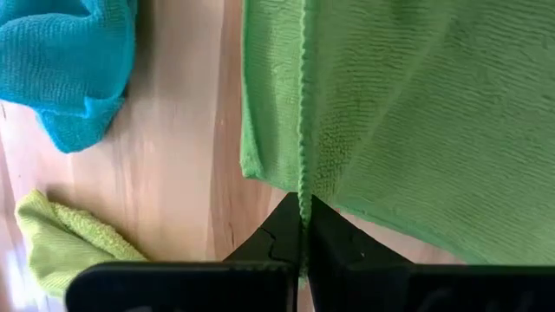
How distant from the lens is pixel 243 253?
0.203 ft

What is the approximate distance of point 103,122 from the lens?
20.2 cm

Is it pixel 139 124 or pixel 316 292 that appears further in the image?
pixel 139 124

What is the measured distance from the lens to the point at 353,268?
0.055m

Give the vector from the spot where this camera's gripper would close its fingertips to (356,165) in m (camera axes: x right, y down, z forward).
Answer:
(0.030, -0.016, 0.038)

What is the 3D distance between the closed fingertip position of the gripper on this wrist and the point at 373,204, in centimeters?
5.8

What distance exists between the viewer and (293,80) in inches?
6.02

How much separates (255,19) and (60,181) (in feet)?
0.767

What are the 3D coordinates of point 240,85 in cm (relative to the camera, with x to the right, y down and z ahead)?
(-2.4, -4.4, 16.9)

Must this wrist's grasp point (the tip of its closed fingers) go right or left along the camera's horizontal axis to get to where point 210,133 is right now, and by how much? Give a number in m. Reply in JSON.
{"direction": "left", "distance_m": 0.057}

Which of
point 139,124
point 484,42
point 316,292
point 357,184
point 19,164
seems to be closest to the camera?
point 316,292

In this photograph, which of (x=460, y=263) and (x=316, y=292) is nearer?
(x=316, y=292)

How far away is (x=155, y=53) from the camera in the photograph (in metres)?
0.182

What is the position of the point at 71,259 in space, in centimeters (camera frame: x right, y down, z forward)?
(-18.7, 9.0, 24.9)

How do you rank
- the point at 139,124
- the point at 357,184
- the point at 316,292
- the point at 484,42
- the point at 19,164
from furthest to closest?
the point at 19,164, the point at 139,124, the point at 357,184, the point at 484,42, the point at 316,292

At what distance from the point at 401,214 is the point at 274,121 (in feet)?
0.283

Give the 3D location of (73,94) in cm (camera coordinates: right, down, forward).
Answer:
(-12.8, -4.0, 17.2)

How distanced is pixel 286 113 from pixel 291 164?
0.098ft

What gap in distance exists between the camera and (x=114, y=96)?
0.599 feet

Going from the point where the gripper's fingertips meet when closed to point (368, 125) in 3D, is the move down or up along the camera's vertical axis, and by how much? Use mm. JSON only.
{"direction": "up", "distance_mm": 36}

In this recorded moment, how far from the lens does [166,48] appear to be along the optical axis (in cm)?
17.9

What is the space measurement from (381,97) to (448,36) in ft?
0.122

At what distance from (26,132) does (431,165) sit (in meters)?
0.323

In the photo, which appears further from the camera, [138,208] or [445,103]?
[138,208]

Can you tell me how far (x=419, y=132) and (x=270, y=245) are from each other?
10.5 cm

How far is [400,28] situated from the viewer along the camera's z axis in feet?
0.415

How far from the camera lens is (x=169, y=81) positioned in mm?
186
